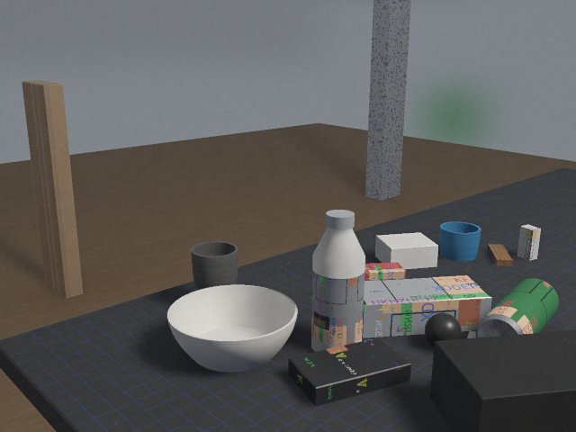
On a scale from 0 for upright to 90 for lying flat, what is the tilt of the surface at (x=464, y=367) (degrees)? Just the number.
89
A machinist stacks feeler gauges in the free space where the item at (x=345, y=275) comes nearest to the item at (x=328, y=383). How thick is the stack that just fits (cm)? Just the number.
0.7
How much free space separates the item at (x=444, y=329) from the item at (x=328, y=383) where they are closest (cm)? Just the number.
5.4
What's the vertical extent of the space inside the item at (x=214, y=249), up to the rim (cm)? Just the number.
7.4
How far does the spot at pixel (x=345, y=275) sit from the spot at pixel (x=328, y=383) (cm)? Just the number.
11.4
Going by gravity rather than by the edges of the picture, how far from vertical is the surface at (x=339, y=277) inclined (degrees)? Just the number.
1
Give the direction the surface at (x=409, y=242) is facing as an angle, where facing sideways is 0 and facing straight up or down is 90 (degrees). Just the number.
89
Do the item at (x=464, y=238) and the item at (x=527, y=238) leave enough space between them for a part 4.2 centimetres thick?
yes
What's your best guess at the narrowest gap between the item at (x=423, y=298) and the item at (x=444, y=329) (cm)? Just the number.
1.1
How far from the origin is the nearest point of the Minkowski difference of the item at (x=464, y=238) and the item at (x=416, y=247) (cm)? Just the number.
2.5
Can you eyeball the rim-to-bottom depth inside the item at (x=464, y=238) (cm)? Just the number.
4.4
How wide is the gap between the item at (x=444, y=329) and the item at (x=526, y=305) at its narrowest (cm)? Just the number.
1.5
